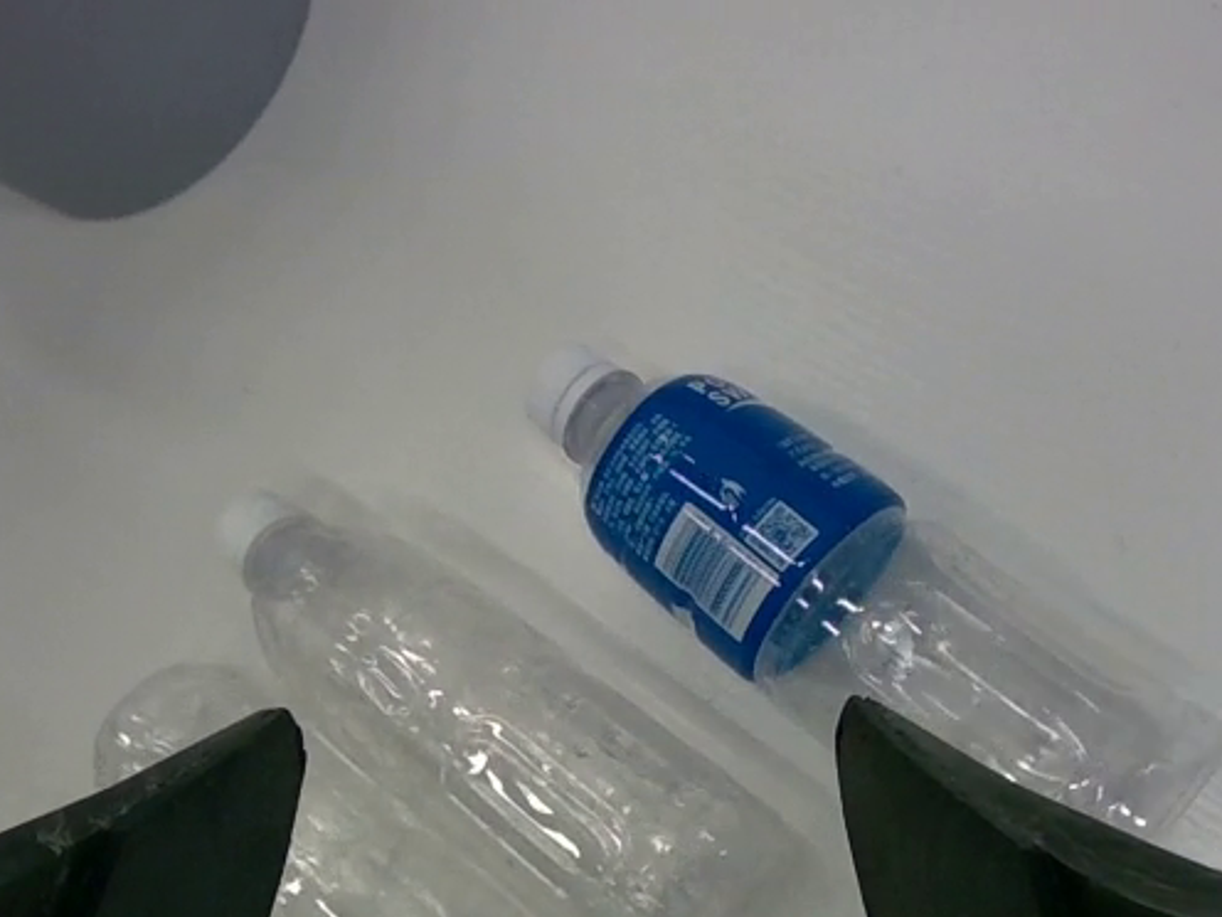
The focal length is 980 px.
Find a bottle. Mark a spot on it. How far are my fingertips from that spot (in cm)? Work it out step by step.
Where the fingertips would meet: pixel (566, 725), depth ≈ 14.9 cm
Bottle: pixel (797, 560), depth ≈ 23.7 cm
Forward = object depth − fingertip depth = 23.7 − 14.9 = 8.8 cm
Right of the fingertips ≈ 5.3 cm
Down from the fingertips ≈ -2.9 cm
Distance = √(forward² + right² + down²) = √(8.8² + 5.3² + (-2.9)²) = 10.7 cm
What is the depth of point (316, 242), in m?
0.40
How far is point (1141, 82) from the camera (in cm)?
29.0
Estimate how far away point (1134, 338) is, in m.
0.28
